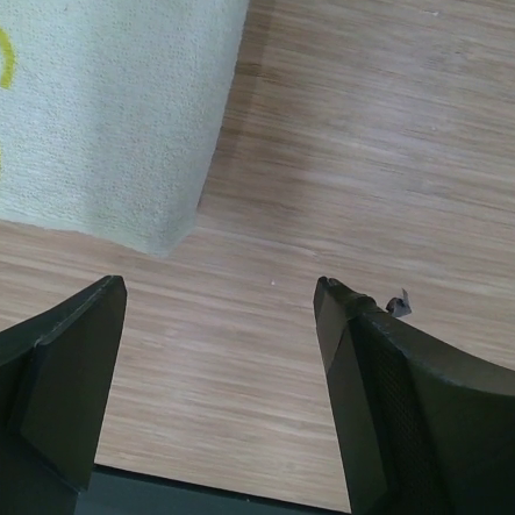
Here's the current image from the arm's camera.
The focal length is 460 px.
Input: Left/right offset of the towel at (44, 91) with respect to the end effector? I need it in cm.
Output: Left by 6.1cm
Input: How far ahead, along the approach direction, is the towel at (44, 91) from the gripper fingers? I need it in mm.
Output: Around 57mm
